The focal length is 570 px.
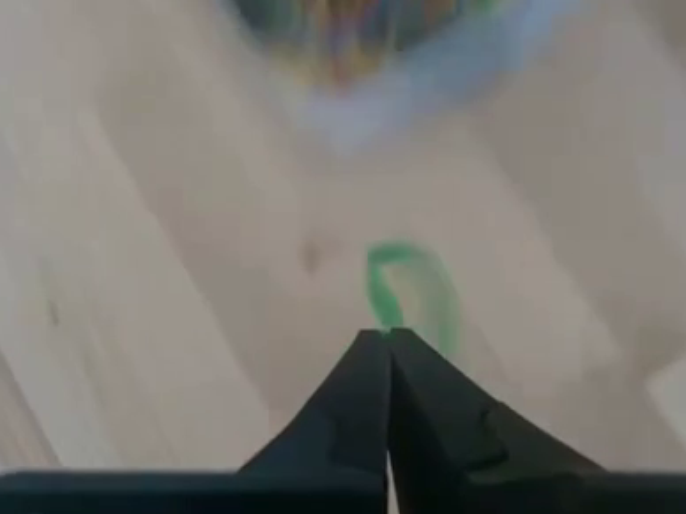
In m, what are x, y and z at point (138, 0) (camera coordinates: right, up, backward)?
(-0.098, 0.122, -0.274)

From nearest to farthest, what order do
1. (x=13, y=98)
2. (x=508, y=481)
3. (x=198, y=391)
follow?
1. (x=508, y=481)
2. (x=198, y=391)
3. (x=13, y=98)

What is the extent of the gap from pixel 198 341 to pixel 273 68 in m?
0.13

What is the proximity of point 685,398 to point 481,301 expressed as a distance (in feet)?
0.30

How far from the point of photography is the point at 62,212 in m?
0.26

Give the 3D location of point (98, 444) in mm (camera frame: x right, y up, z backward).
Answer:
(-107, -82, -243)

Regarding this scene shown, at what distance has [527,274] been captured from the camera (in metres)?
0.25

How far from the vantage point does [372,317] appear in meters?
0.25

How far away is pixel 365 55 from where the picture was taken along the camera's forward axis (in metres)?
0.26

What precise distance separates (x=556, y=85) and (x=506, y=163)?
42mm

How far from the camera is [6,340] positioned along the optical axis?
251 mm

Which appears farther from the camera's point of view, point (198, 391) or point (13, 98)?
point (13, 98)

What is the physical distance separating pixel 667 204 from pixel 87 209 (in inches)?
10.08

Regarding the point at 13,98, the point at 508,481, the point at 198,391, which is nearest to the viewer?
the point at 508,481

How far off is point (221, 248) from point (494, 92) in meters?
0.14

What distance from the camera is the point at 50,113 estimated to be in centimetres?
26.7

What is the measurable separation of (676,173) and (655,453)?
0.12 metres

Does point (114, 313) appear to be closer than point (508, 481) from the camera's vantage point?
No

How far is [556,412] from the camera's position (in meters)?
0.24

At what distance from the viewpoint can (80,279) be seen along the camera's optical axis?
0.25 metres

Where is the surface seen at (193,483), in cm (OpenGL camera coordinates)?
(-0.9, -1.4, -3.5)

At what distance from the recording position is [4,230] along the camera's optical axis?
259 mm
